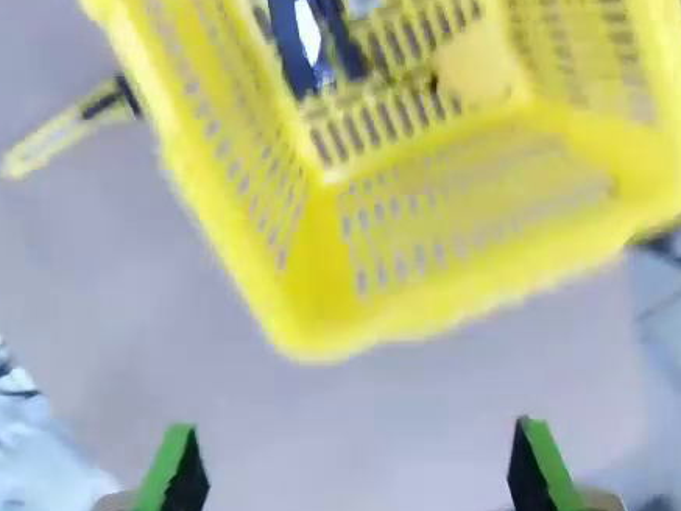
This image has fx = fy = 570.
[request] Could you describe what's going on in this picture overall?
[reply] A bright yellow plastic basket with slotted sides sits on a plain, pale surface, with a few dark items inside it. A yellow object with a dark part lies beside the basket, and two green-and-black gripper tips show at the bottom edge. The whole view is rather blurry.
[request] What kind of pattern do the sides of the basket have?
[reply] The sides have rows of small slotted holes.
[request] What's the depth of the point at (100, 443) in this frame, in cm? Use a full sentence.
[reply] From the lens, the point at (100, 443) is about 47.4 cm away.
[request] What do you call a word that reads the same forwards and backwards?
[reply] A palindrome
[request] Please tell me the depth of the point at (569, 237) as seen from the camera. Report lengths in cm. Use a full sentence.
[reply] The scene depth at the point at (569, 237) is 23.9 cm.
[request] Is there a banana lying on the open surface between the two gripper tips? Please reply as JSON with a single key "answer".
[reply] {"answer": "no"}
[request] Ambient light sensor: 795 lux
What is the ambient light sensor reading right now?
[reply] The ambient light sensor reads 795 lux.
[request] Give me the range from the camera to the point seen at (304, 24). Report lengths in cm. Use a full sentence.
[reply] From the viewpoint of this photo, the point seen at (304, 24) is 34.1 cm away.
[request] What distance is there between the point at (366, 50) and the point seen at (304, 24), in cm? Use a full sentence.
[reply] A straight line from the point at (366, 50) to the point seen at (304, 24) would be 4.4 cm long.
